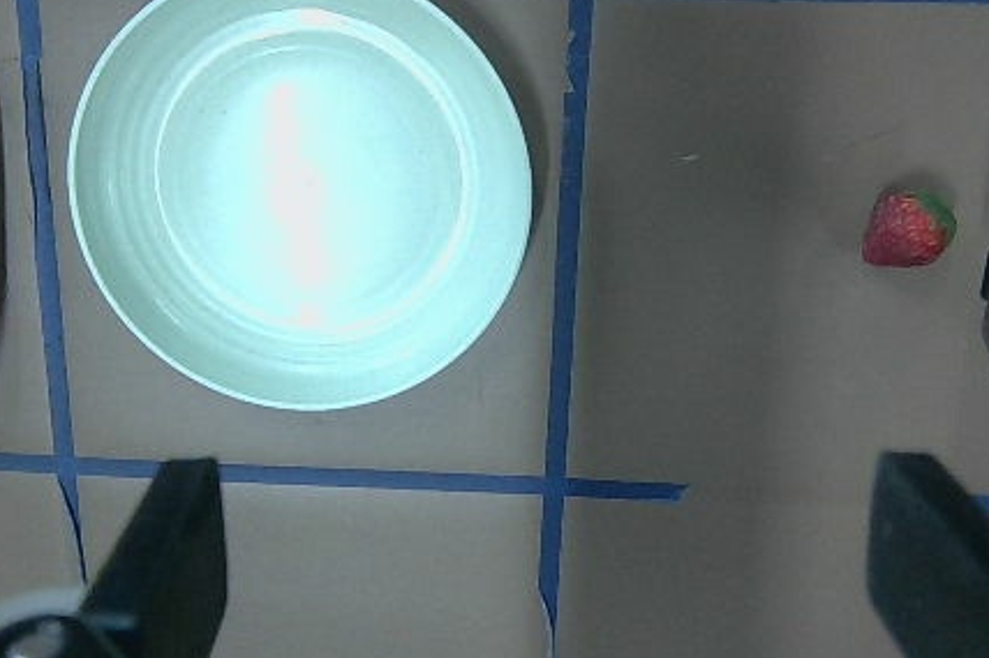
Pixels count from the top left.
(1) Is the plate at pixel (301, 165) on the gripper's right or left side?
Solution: Left for the plate.
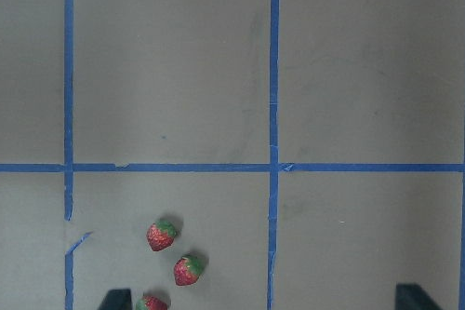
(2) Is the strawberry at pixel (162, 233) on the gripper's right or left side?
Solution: Left for the strawberry at pixel (162, 233).
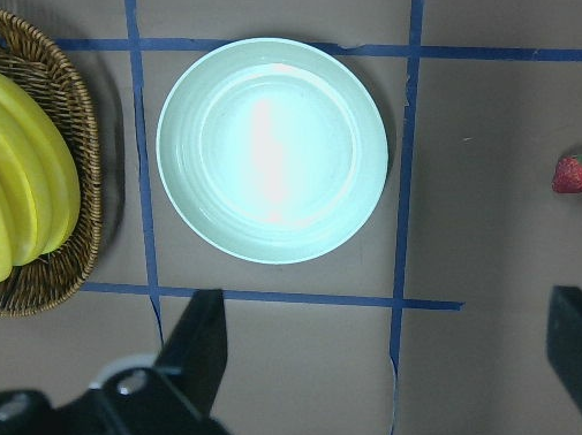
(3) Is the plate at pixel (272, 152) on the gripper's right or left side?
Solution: Left for the plate.
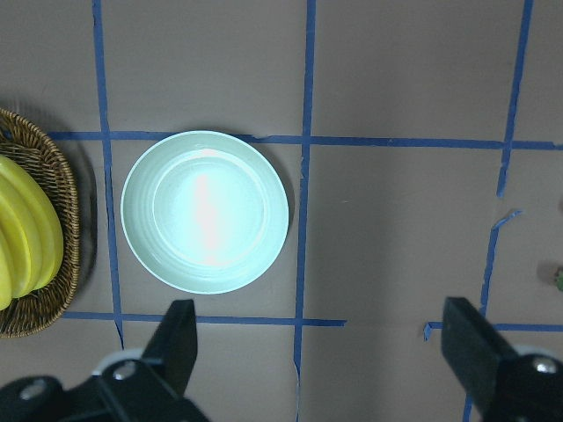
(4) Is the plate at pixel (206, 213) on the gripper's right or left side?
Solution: Left for the plate at pixel (206, 213).
